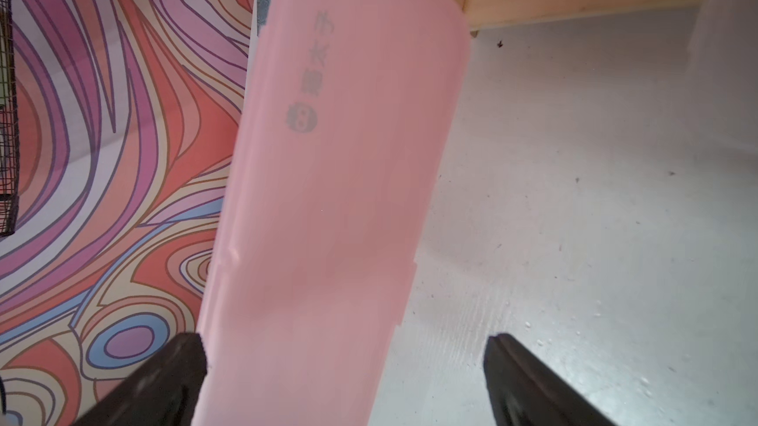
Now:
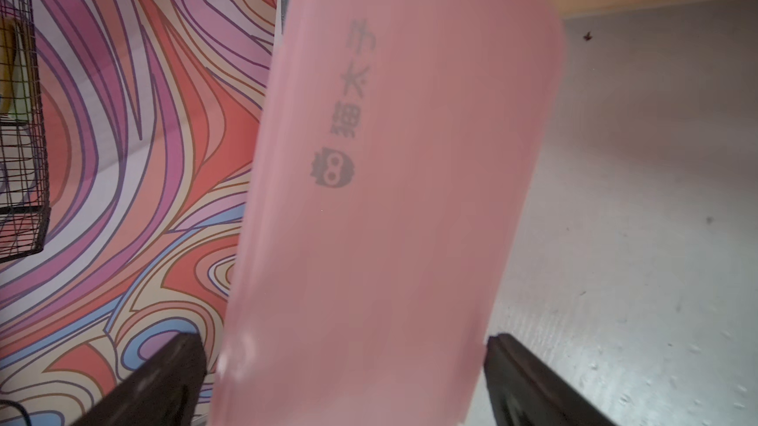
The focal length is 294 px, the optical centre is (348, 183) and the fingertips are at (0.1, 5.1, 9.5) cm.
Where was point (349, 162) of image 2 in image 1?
[314, 113]
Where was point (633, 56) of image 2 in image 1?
[528, 60]
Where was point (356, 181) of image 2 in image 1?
[319, 128]
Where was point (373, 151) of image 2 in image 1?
[332, 107]
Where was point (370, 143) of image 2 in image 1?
[329, 100]
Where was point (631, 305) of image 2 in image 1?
[530, 252]
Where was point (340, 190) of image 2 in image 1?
[307, 134]
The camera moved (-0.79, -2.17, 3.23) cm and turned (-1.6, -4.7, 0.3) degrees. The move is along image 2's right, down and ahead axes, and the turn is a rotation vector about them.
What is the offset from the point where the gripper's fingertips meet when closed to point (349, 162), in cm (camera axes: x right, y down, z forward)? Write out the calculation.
Same point in image 1: (314, 113)
Lens distortion: small, but non-square pixels can throw off triangulation
Estimated depth ≈ 7.6 cm
Right of the camera = (x − centre x) × depth ÷ focal length = (349 − 348) × 7.6 ÷ 294 = 0.0 cm
Down from the camera = (y − centre y) × depth ÷ focal length = (162 − 183) × 7.6 ÷ 294 = -0.5 cm
Offset = (right, down, depth) − fingertips = (0.0, -0.5, 7.6) − (0.1, 5.1, 9.5) = (-0.1, -5.6, -1.9) cm
Between the fingers? no
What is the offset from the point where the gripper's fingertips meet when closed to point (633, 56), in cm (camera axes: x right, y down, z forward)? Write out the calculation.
Same point in image 1: (528, 60)
Lens distortion: small
Without the rotation = (528, 60) rotated by (1.6, 4.7, -0.3) degrees = (565, 42)
Shift in x = 565 − 633 = -68 px
Pixels from centre = 565 − 348 = 217 px
Depth = (focal length × move right − pixels from centre × move ahead) ÷ shift = (294 × (-0.79) − 217 × 3.23) ÷ (-68) = (-232.26 − 700.91) ÷ (-68) = -933.17 ÷ (-68) = 13.7 cm
Right of the camera ≈ 13.3 cm
Down from the camera ≈ -5.5 cm
Offset = (right, down, depth) − fingertips = (13.3, -5.5, 13.7) − (0.1, 5.1, 9.5) = (13.2, -10.6, 4.2) cm
Between the fingers? no
